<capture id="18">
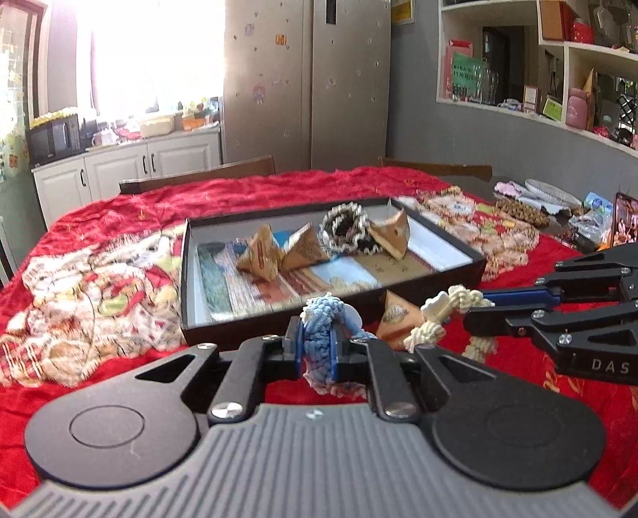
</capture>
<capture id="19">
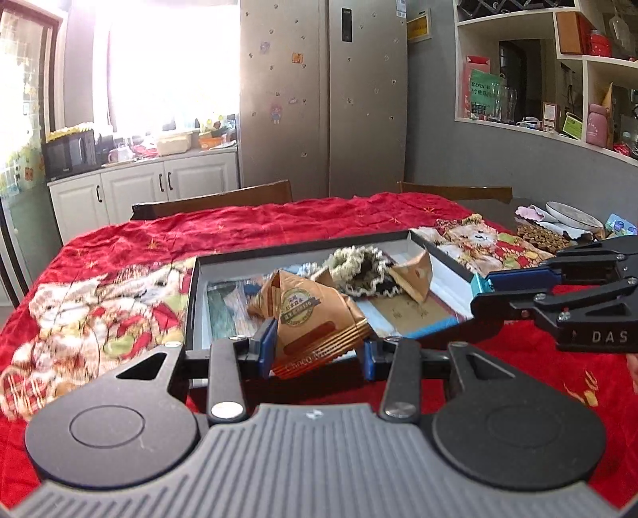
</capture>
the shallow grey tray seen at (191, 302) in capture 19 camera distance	29 cm
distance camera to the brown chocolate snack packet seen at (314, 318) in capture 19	13 cm
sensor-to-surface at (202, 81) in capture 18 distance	178 cm
